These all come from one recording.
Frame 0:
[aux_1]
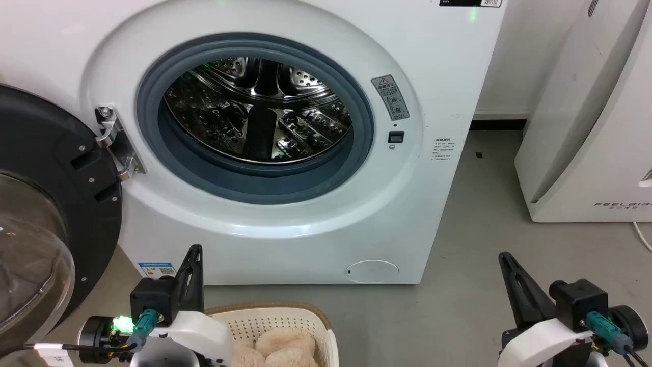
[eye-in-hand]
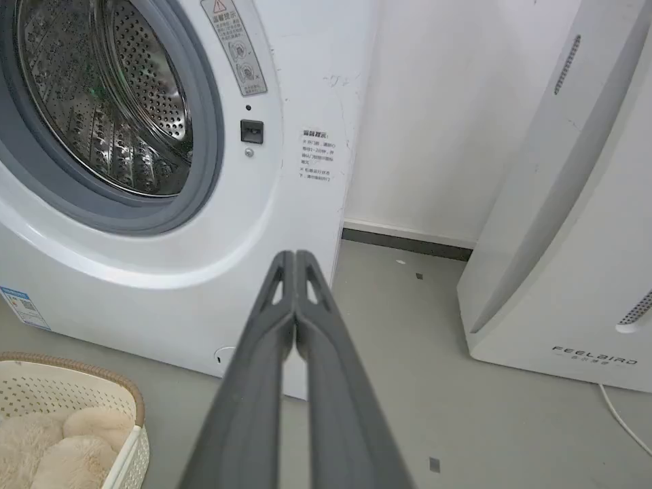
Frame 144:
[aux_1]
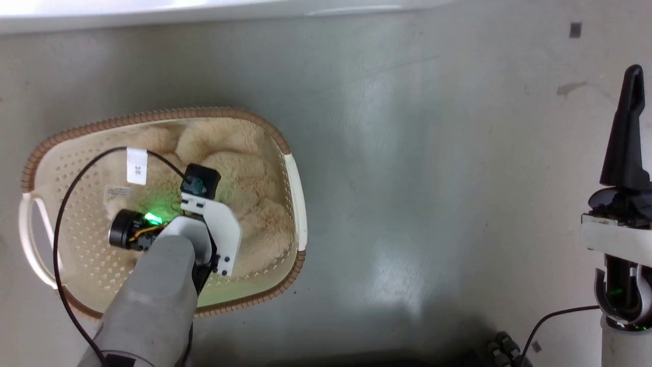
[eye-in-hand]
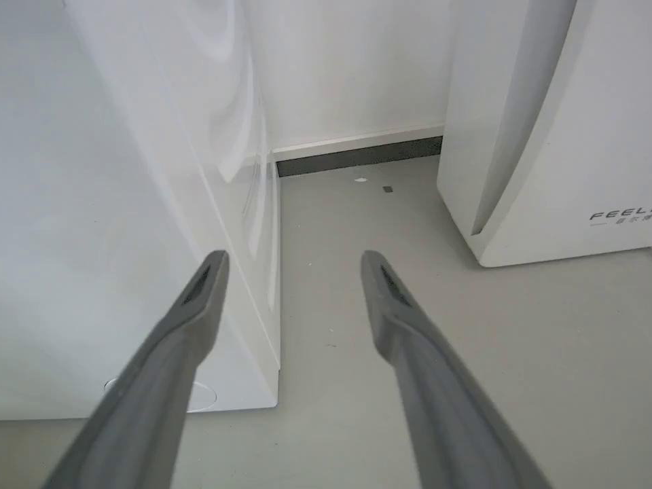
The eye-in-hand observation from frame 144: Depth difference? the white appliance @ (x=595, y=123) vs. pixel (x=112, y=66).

0.224 meters

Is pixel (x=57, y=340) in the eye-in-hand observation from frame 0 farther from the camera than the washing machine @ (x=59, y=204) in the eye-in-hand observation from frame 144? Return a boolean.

true

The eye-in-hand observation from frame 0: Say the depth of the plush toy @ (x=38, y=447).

0.389 meters

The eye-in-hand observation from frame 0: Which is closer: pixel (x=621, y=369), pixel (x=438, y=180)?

pixel (x=621, y=369)

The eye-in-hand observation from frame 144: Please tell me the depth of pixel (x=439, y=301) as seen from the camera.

0.505 meters

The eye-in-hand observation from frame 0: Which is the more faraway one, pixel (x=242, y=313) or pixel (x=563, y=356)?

pixel (x=563, y=356)

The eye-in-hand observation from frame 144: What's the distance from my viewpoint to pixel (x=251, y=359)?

0.297 meters

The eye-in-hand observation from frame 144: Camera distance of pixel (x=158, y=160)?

0.151 meters

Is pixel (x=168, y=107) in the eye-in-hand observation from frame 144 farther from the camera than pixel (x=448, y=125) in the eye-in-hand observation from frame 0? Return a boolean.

false

